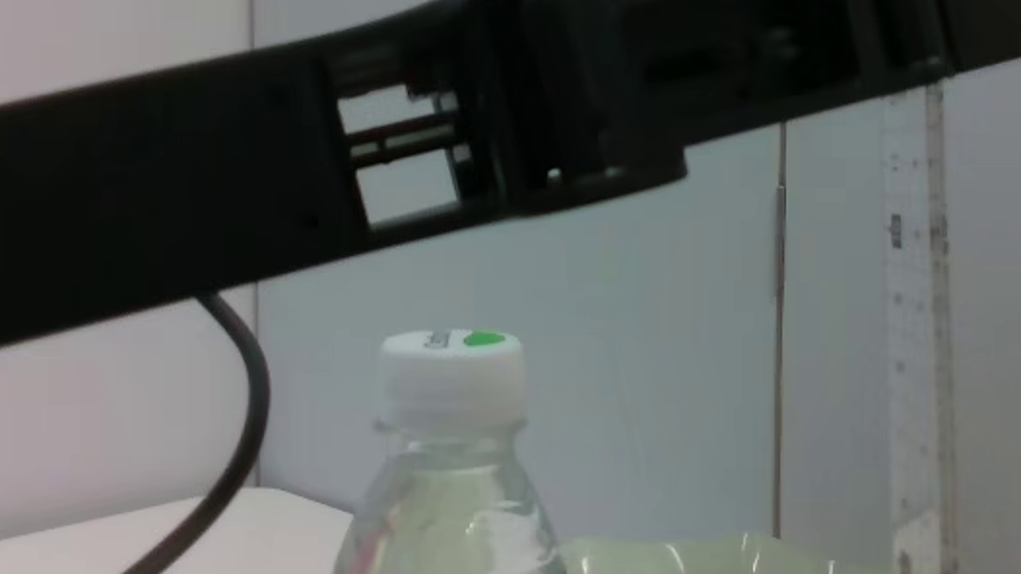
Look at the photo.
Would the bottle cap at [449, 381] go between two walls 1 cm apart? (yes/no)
no
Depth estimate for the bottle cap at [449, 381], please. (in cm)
Somewhere near 25.0 cm.
